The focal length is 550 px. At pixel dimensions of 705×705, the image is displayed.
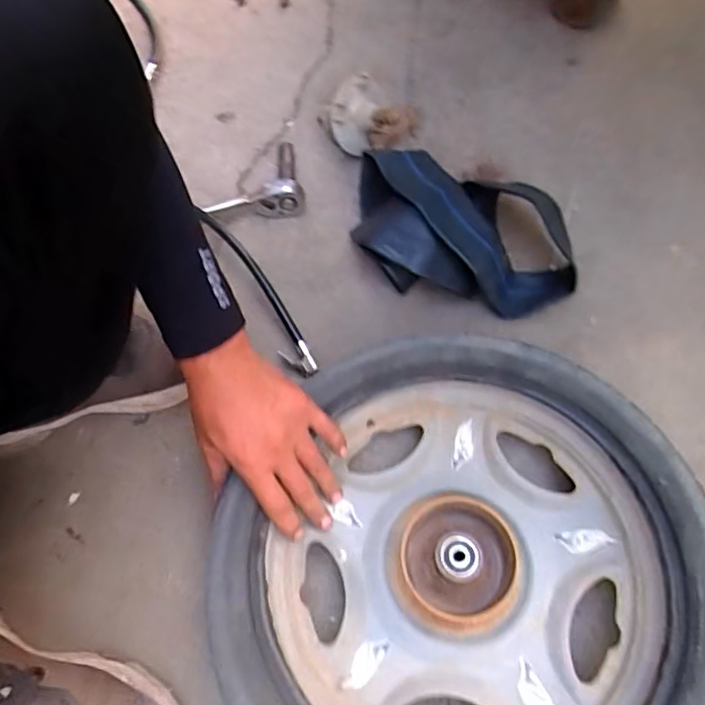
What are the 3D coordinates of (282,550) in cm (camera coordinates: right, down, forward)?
(-5.8, 16.3, 45.3)

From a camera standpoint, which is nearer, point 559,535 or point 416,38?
point 559,535

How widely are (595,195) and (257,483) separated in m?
0.51

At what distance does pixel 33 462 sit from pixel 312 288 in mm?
331

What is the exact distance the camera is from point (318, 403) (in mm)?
472

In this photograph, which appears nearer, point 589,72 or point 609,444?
point 609,444

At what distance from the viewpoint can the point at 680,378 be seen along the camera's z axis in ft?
1.80

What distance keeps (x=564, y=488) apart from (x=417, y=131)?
0.45 m

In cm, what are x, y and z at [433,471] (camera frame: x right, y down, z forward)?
(7.3, 10.8, 49.7)

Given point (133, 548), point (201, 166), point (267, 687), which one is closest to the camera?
point (267, 687)

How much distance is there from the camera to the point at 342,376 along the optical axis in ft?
1.57

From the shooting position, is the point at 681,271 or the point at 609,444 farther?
the point at 681,271

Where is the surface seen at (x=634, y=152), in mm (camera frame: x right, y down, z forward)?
(334, -237, 647)

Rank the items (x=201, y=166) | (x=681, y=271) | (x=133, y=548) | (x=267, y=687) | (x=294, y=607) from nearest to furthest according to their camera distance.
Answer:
(x=267, y=687) → (x=294, y=607) → (x=133, y=548) → (x=681, y=271) → (x=201, y=166)

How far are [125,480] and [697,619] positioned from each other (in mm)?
488

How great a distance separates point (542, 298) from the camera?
1.897 feet

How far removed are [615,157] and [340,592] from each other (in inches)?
22.62

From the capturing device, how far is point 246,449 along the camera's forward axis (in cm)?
42.3

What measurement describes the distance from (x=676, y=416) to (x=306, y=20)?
736 millimetres

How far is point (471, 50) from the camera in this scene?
0.72 meters

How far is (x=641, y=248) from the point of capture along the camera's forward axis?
615 mm

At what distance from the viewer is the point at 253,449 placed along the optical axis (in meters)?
0.42

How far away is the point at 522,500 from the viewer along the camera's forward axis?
0.48 meters
